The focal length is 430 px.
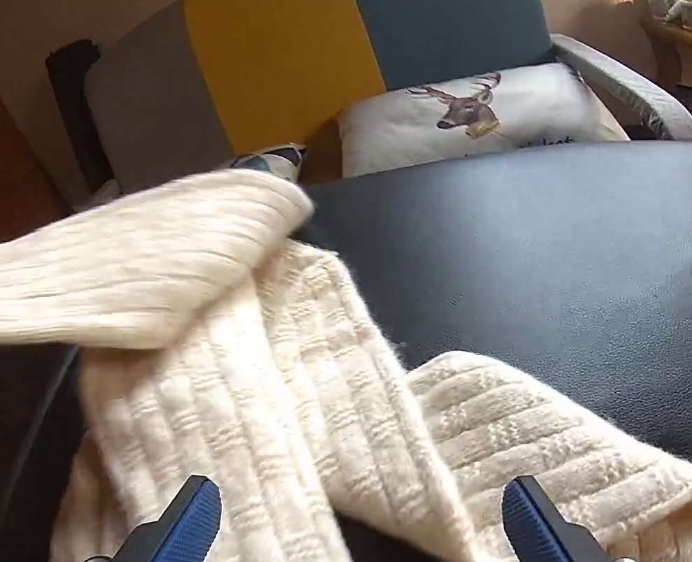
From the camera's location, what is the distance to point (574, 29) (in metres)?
0.896

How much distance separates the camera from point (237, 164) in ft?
2.797

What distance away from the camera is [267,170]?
82.2 centimetres

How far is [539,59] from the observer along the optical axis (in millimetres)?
751

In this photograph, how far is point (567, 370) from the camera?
0.662 ft

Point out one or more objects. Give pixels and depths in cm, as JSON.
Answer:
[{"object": "deer-print cushion", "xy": [474, 114], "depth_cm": 65.9}, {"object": "sweater", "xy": [258, 404], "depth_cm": 18.0}]

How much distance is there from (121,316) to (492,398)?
178 mm

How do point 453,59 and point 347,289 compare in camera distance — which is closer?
point 347,289

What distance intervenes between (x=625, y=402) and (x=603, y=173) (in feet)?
0.774

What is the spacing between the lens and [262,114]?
2.975 ft

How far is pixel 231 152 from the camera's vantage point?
3.160ft

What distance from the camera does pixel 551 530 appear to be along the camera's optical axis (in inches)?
2.99

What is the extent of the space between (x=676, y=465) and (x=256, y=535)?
0.542ft

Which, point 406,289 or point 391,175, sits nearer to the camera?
point 406,289

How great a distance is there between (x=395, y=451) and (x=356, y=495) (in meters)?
0.025

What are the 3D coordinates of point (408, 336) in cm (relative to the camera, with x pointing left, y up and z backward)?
(-3.8, -3.3, -25.6)

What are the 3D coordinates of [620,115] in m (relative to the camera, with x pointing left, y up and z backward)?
(-0.450, 0.302, -0.583)

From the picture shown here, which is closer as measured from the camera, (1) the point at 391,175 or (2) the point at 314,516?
(2) the point at 314,516
